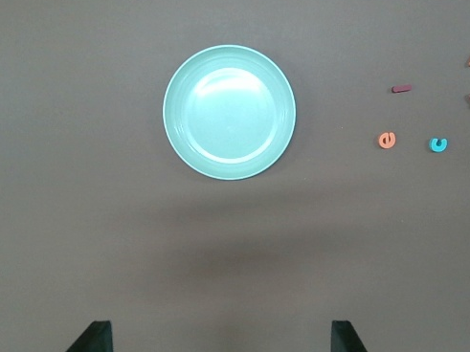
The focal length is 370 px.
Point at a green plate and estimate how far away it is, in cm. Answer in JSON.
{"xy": [229, 110], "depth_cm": 57.0}
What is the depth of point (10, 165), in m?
0.59
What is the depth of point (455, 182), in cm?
59.9
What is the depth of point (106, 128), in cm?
58.2
